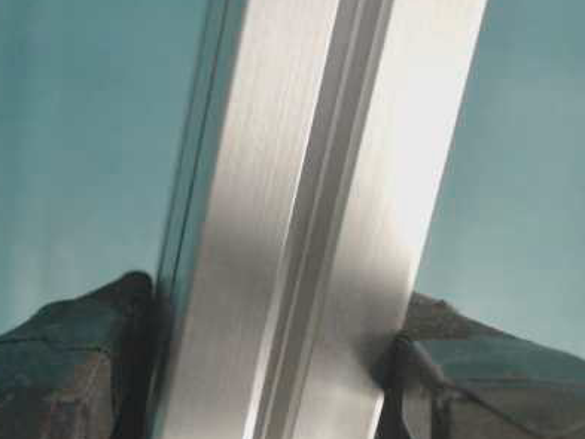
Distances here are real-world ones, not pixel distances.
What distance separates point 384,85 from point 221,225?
0.086 ft

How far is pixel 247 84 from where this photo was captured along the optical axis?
11.3cm

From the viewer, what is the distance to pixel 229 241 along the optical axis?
0.116m

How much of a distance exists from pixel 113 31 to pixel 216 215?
0.358m

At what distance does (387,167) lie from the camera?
0.387 ft

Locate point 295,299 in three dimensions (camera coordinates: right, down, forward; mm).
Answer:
(0, 10, 120)

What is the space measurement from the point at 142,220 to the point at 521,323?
20.2 centimetres

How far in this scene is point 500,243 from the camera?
0.485m

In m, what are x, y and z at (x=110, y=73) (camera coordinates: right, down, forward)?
(-0.087, -0.070, 0.454)

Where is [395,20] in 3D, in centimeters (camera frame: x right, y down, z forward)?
(1.2, -2.4, 11.4)

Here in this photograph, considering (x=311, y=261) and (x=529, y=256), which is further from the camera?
(x=529, y=256)

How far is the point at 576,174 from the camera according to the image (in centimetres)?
48.3

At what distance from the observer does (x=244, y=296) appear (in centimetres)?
11.8

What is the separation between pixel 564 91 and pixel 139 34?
0.212 metres

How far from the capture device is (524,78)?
18.60 inches

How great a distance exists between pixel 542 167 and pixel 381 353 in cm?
37.9

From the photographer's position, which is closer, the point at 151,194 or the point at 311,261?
the point at 311,261

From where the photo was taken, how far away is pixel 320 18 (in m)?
0.113

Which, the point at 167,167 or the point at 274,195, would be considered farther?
the point at 167,167

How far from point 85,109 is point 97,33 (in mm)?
37

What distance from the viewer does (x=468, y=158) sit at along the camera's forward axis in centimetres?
47.7
